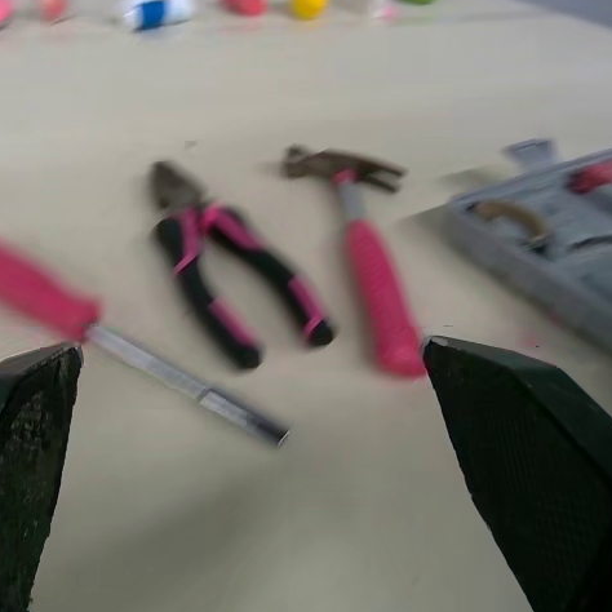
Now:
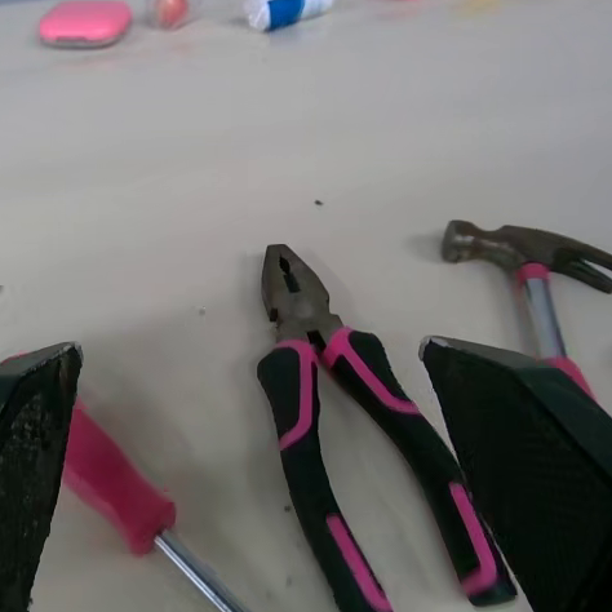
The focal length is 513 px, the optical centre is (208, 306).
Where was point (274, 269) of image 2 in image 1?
[160, 170]
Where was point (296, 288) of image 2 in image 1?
[178, 185]
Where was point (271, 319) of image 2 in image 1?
[161, 206]
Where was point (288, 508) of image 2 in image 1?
[183, 315]
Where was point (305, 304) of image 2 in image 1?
[186, 193]
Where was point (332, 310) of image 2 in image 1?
[205, 205]
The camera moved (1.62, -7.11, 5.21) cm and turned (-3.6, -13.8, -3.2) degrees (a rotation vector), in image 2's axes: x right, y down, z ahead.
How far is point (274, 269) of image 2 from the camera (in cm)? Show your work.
In image 1: (160, 170)
Lens distortion: small
Without the rotation = (160, 170) rotated by (3.6, 13.8, 3.2) degrees = (293, 134)
Shift in y = 134 - 269 = -135 px
Pixels from centre = 134 - 306 = -172 px
Depth = (focal length * move down - pixels from centre * move ahead) / shift = (513 * (-7.11) - (-172) * 5.21) / (-135) = (-3647.43 - (-896.12)) / (-135) = -2751.31 / (-135) = 20.4 cm
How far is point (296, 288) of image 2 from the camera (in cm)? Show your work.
In image 1: (178, 185)
Lens distortion: small
Without the rotation = (178, 185) rotated by (3.6, 13.8, 3.2) degrees = (311, 150)
Shift in y = 150 - 288 = -138 px
Pixels from centre = 150 - 306 = -156 px
Depth = (focal length * move down - pixels from centre * move ahead) / shift = (513 * (-7.11) - (-156) * 5.21) / (-138) = (-3647.43 - (-812.76)) / (-138) = -2834.67 / (-138) = 20.5 cm
